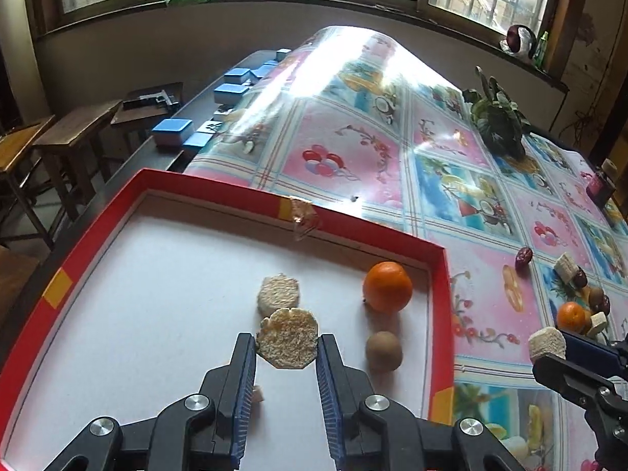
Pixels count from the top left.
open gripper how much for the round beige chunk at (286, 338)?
0.9 inches
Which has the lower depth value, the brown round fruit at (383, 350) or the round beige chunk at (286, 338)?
the round beige chunk
